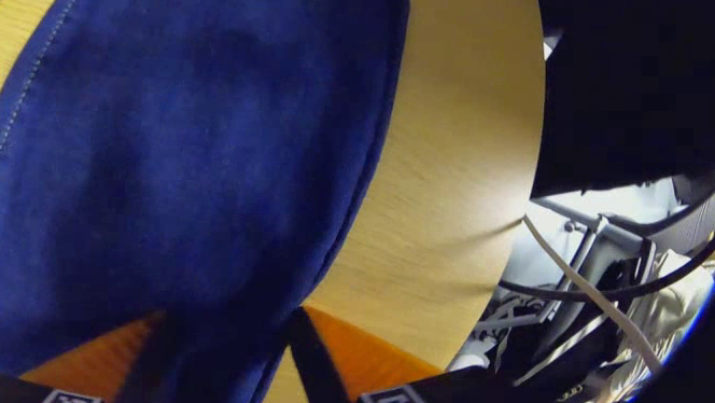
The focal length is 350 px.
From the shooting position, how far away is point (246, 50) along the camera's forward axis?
12.8cm

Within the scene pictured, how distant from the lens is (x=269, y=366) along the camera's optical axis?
5.54 inches

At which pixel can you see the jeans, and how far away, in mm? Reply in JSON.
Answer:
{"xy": [184, 91], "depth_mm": 119}

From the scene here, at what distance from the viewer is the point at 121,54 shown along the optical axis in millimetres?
106

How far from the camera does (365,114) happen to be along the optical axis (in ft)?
0.497

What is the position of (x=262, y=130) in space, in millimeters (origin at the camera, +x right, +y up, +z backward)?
(-38, 33, -134)

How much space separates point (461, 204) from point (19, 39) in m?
0.241

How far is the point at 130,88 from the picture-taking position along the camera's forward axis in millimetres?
109

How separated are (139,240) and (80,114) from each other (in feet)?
0.216

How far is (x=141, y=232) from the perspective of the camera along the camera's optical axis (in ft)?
0.374

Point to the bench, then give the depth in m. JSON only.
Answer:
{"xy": [456, 122], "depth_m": 0.177}

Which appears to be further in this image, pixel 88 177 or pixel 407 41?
pixel 407 41

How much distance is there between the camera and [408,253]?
0.169 metres

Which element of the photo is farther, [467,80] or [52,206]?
[467,80]

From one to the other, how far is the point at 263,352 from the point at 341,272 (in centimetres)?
5.4

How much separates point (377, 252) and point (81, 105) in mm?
152

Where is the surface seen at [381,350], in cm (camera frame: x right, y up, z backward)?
(1.3, -5.8, -11.2)

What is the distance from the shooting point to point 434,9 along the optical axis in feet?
0.564

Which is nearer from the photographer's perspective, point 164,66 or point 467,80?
point 164,66
